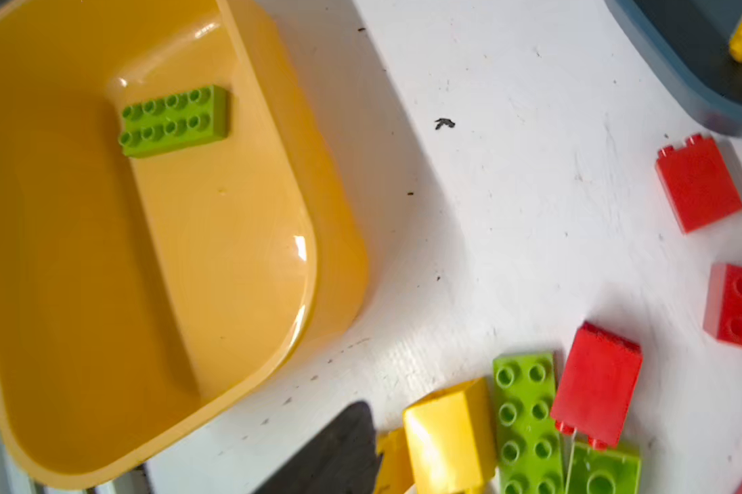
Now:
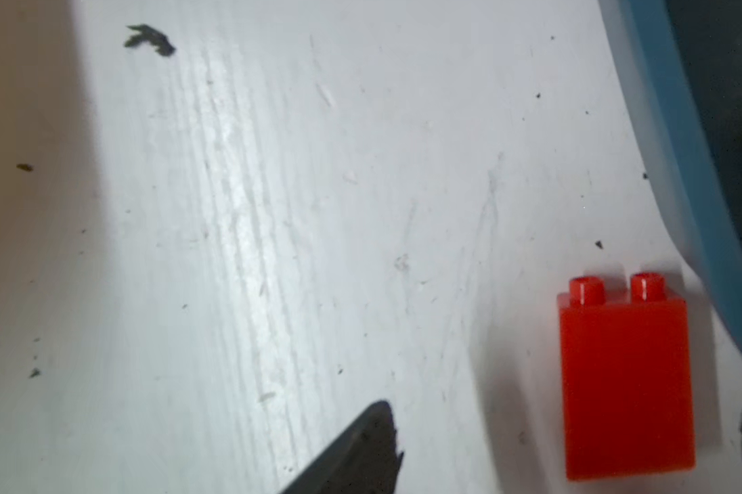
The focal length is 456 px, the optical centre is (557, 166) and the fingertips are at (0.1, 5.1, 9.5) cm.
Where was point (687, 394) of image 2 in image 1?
[727, 175]
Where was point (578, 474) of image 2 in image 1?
[689, 229]
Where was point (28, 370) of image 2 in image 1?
[435, 278]
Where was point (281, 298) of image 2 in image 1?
[530, 211]
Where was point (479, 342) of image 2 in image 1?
[624, 199]
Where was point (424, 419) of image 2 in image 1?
[610, 243]
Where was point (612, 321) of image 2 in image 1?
[681, 157]
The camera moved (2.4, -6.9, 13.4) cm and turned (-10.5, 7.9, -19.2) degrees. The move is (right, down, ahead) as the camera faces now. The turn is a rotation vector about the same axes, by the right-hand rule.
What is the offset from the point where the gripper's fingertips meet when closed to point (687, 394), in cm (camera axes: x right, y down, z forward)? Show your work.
In image 1: (727, 175)
Lens distortion: small
Without the rotation = (727, 175) rotated by (10.5, -7.9, 19.2) degrees = (662, 137)
Shift in y = 137 - 394 = -257 px
Pixels from centre = 137 - 166 = -29 px
Depth = (focal length * move down - pixels from centre * move ahead) / shift = (456 * (-6.9) - (-29) * 13.4) / (-257) = (-3146.4 - (-388.6)) / (-257) = -2757.8 / (-257) = 10.7 cm
Right of the camera: about 3.0 cm
Down from the camera: about 5.0 cm
From the fingertips = (right, down, depth) - fingertips = (3.0, 5.0, 10.7) - (0.1, 5.1, 9.5) = (2.9, -0.1, 1.2) cm
Would closing now pinch that exact spot? maybe
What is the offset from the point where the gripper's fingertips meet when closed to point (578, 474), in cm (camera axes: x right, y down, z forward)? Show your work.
In image 1: (689, 229)
Lens distortion: small
Without the rotation = (689, 229) rotated by (10.5, -7.9, 19.2) degrees = (610, 174)
Shift in y = 174 - 474 = -300 px
Pixels from centre = 174 - 166 = 8 px
Depth = (focal length * move down - pixels from centre * move ahead) / shift = (456 * (-6.9) - 8 * 13.4) / (-300) = (-3146.4 - 107.2) / (-300) = -3253.6 / (-300) = 10.8 cm
Right of the camera: about 0.5 cm
Down from the camera: about 6.8 cm
From the fingertips = (right, down, depth) - fingertips = (0.5, 6.8, 10.8) - (0.1, 5.1, 9.5) = (0.4, 1.7, 1.3) cm
Would closing now pinch that exact spot? no
